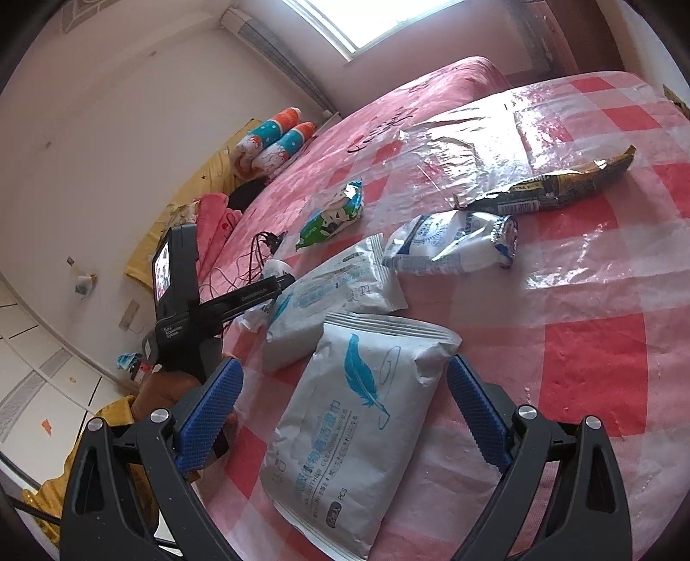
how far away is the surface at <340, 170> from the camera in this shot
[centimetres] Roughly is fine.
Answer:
48
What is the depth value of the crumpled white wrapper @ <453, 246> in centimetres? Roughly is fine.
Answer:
15
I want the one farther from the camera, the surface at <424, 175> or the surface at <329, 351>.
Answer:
surface at <424, 175>
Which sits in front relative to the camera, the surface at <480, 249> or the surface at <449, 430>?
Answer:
surface at <449, 430>
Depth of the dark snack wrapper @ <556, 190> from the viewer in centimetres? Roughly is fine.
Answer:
13
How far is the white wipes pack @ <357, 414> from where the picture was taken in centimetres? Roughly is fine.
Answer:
12
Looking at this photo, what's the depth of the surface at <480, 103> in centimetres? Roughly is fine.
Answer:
28
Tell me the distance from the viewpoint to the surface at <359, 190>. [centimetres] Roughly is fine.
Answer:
30
